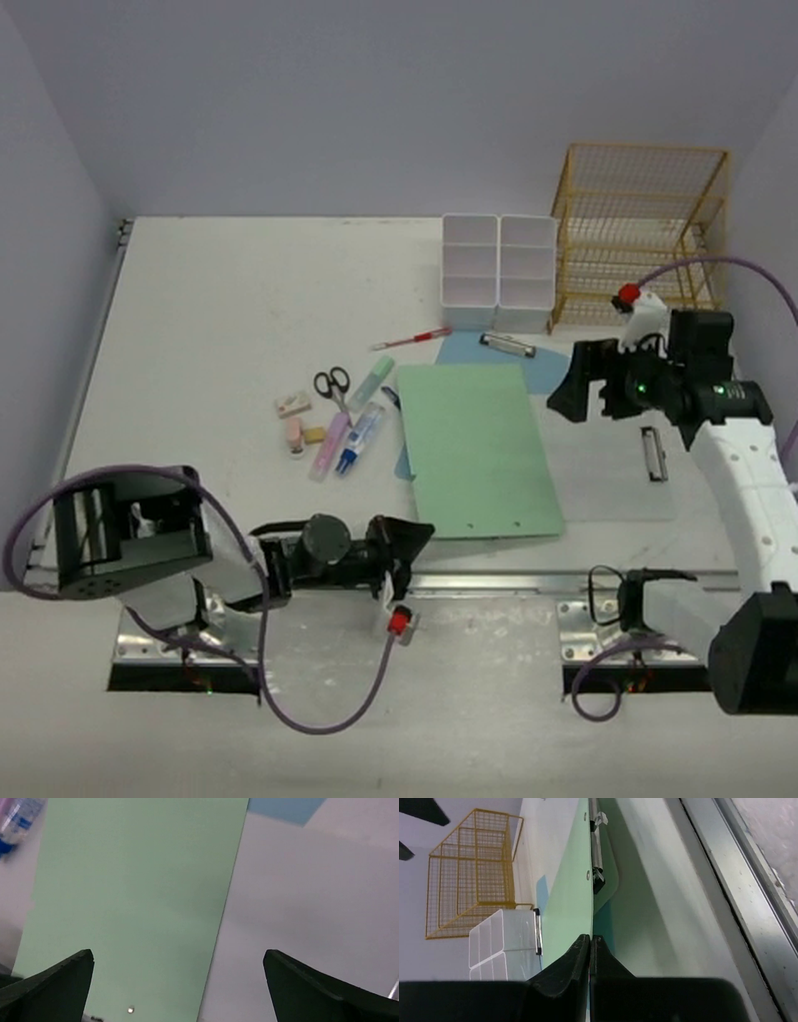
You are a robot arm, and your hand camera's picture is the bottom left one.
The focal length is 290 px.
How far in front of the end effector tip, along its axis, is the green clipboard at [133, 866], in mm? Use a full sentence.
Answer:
Along the gripper's pointing direction, the green clipboard at [133, 866] lies ahead of the fingertips by 178 mm.
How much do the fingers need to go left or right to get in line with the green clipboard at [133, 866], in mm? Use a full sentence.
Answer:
Taken left-right from the claw, the green clipboard at [133, 866] is located 51 mm to the left.
